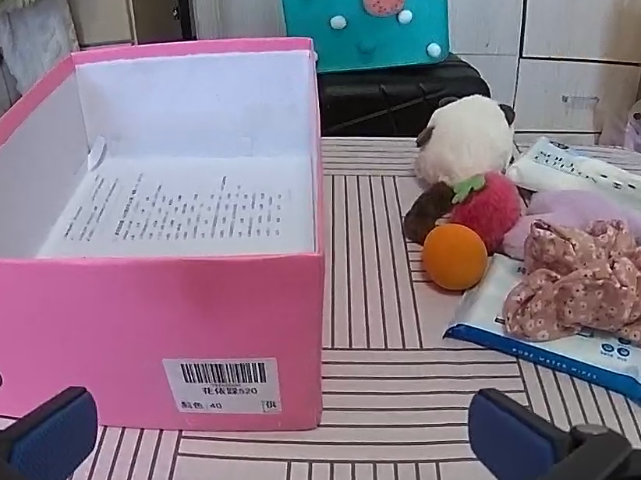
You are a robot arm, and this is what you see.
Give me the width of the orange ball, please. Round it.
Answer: 4 centimeters, roughly.
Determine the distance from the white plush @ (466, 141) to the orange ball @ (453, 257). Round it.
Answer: Around 11 centimeters, point to point.
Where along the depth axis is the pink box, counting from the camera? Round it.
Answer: Roughly 41 centimeters.
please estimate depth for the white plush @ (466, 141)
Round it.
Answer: That's 41 centimeters.
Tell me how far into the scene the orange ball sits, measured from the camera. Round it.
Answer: About 34 centimeters from the camera.
